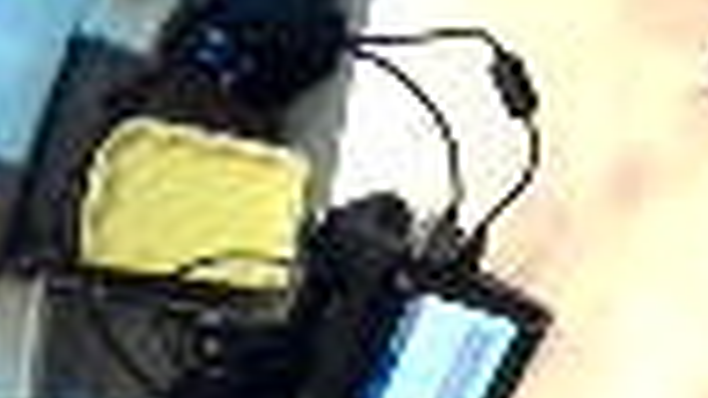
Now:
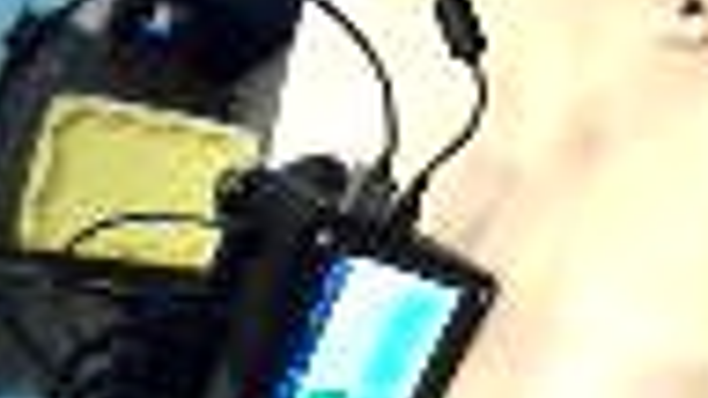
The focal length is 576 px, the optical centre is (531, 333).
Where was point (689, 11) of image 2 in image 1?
out of view
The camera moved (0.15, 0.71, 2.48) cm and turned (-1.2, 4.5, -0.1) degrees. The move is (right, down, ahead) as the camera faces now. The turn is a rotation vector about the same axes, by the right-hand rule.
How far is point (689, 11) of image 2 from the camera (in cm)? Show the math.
In image 1: out of view, so can't triangulate
Depth ≈ 21.0 cm
